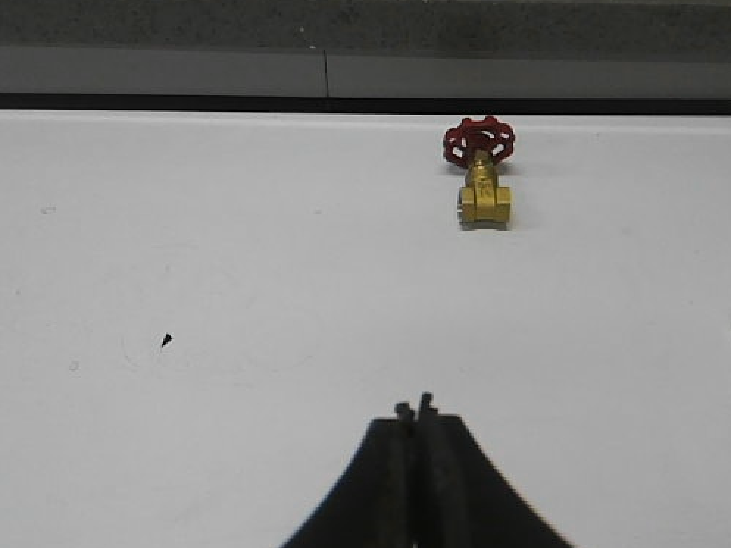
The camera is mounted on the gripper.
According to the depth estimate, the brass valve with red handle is 0.506 metres from the camera.
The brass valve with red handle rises 0.042 metres from the table.
